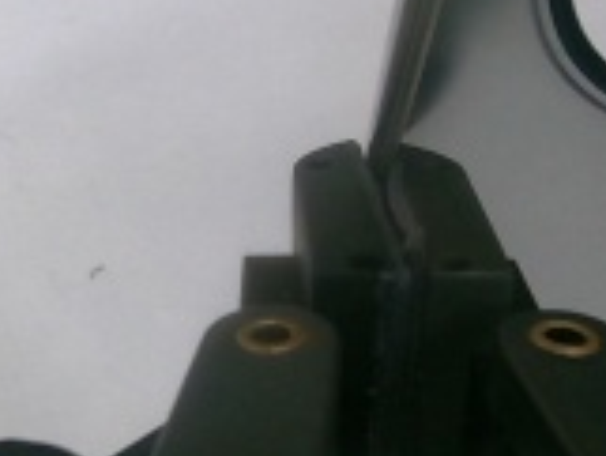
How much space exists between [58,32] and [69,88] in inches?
1.04

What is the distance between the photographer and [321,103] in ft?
1.00

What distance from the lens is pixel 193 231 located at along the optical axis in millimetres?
270

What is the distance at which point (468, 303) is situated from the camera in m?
0.09

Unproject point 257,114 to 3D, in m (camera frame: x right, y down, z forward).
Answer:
(-0.016, -0.040, 0.298)

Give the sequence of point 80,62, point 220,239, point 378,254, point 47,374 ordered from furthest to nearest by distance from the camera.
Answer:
1. point 80,62
2. point 220,239
3. point 47,374
4. point 378,254

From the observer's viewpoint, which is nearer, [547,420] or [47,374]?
[547,420]

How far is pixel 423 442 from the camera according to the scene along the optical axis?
0.09m

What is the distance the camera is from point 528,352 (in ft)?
0.25

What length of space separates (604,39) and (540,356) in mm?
300

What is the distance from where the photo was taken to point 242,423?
6.8 cm

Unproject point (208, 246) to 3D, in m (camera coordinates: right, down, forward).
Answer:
(-0.031, 0.007, 0.268)

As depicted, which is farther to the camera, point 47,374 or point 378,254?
point 47,374

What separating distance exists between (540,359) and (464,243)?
21 mm

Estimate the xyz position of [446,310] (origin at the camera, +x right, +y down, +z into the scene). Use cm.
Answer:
(1.5, 0.9, 8.7)

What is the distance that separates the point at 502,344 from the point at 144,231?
0.20 m

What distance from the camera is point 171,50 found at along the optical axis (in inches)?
12.09

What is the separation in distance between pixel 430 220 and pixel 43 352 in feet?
0.57

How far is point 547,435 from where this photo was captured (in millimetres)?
68

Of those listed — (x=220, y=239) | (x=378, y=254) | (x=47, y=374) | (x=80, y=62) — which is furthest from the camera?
(x=80, y=62)

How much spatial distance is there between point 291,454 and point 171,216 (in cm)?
21.3

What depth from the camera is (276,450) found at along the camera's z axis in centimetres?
6.5
